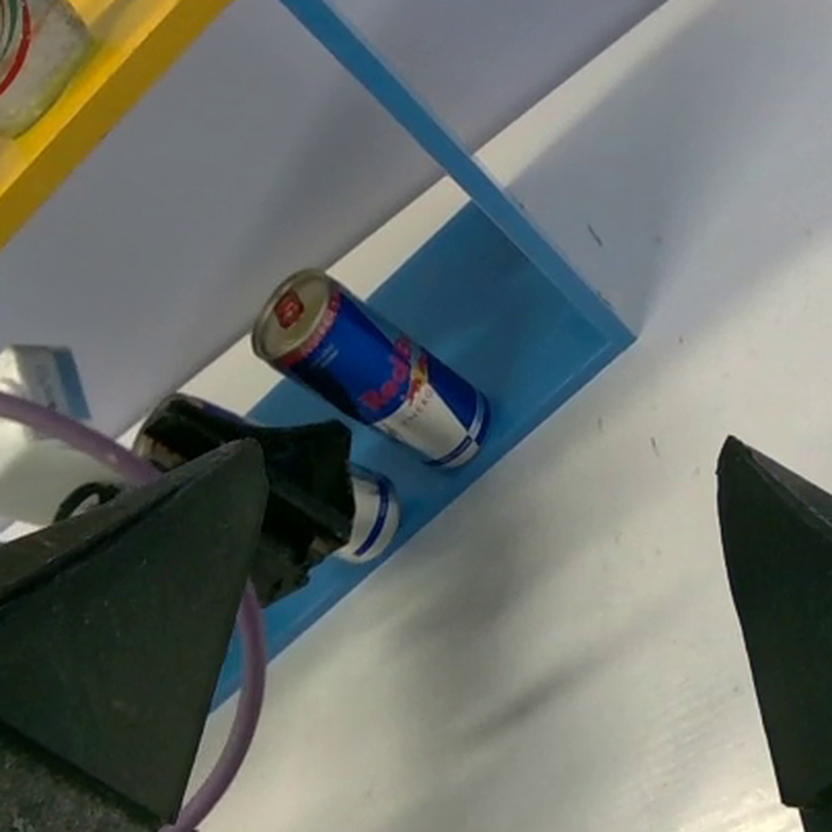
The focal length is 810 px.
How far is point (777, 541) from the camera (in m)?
0.113
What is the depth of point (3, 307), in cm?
63.2
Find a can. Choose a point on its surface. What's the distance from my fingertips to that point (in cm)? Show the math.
Where the fingertips would meet: pixel (487, 464), depth ≈ 14.9 cm
Can: pixel (315, 331), depth ≈ 37.0 cm
Ahead = object depth − fingertip depth = 37.0 − 14.9 = 22.1 cm
Right of the fingertips ≈ -8.7 cm
Down from the fingertips ≈ -3.3 cm
Straight-line distance = √(ahead² + right² + down²) = √(22.1² + (-8.7)² + (-3.3)²) = 24.0 cm
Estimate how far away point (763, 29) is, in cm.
51.5
